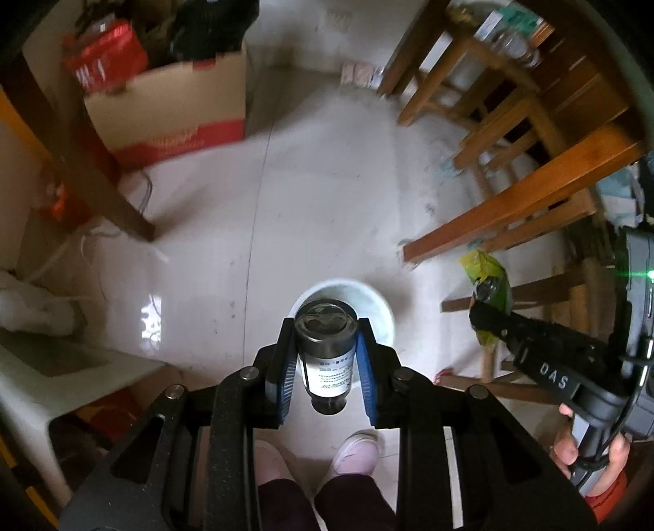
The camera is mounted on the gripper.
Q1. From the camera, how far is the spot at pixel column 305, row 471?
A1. 0.454 meters.

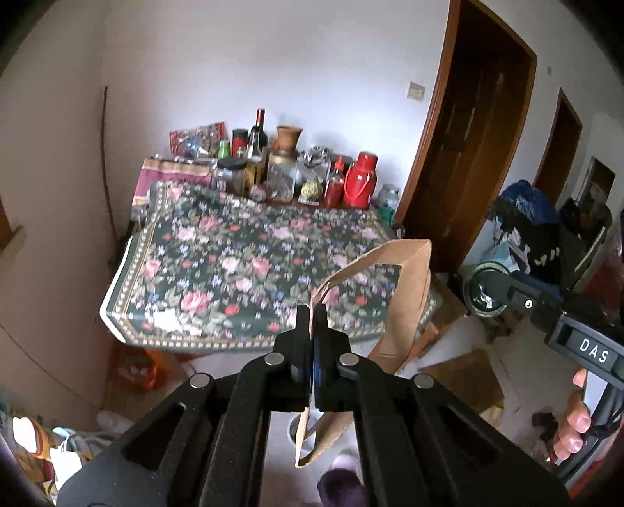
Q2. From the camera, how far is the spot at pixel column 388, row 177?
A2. 1.154 meters.

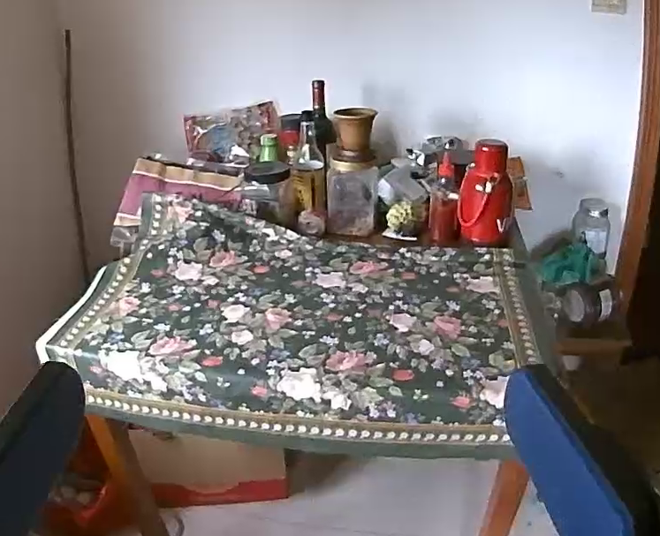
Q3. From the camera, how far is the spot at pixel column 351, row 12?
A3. 1.174 meters.

